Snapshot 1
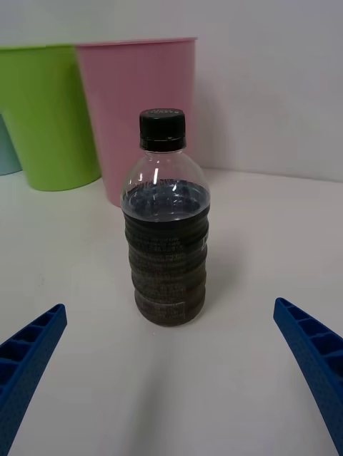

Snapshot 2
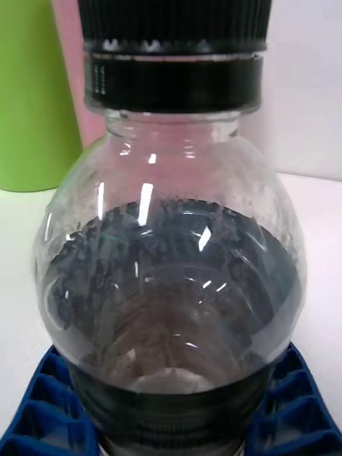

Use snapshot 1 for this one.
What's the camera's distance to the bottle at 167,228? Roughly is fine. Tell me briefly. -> 20 cm or so.
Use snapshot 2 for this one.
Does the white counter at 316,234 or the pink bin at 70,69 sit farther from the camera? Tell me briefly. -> The white counter is farther.
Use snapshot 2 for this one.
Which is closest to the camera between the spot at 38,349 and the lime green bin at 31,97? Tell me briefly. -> The spot at 38,349, by the look of it.
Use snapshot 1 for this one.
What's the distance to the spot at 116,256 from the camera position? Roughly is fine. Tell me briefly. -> About 35 cm from the camera.
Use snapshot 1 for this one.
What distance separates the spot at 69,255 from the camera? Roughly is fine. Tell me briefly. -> The spot at 69,255 sits about 35 cm away.
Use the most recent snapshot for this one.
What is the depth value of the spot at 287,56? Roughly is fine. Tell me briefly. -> Roughly 32 cm from the viewpoint.
